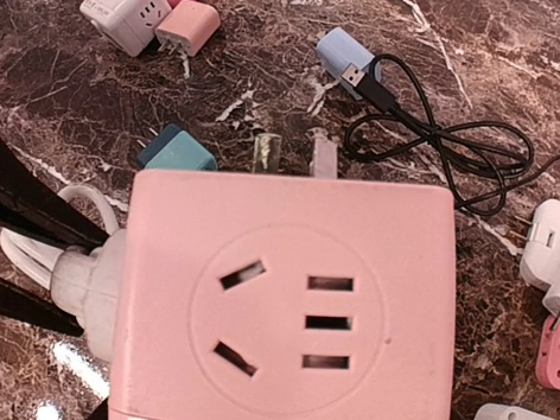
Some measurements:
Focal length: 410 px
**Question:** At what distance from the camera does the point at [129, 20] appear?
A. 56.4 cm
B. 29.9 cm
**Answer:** B

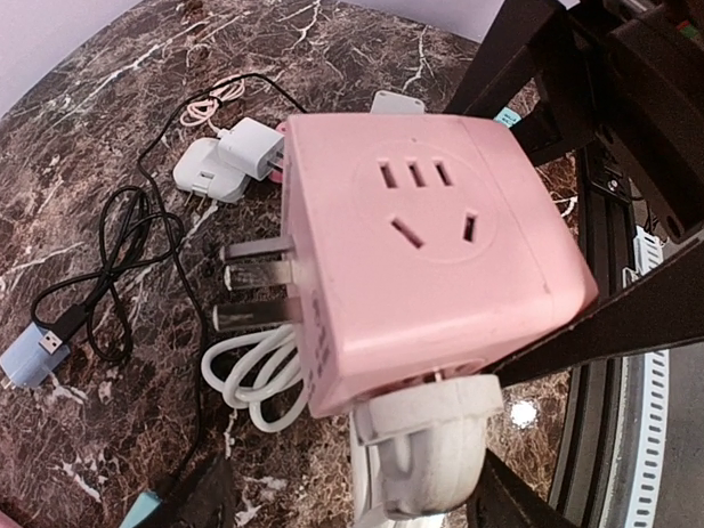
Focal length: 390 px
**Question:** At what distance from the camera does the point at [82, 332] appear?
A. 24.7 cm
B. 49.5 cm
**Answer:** A

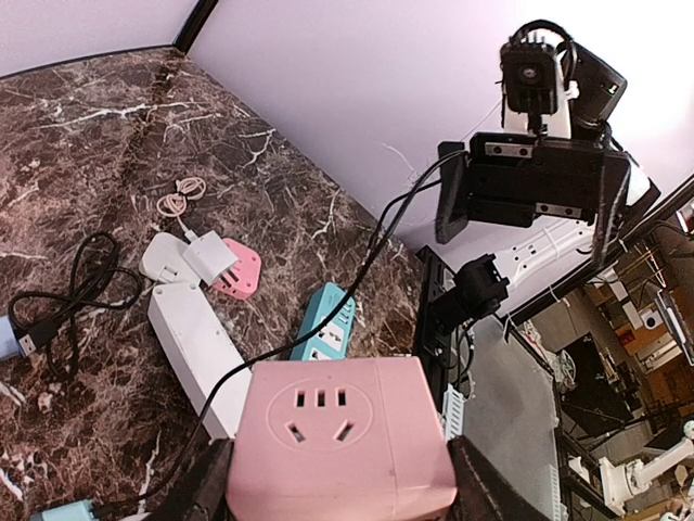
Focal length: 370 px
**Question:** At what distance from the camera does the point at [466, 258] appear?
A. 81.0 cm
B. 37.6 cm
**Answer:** A

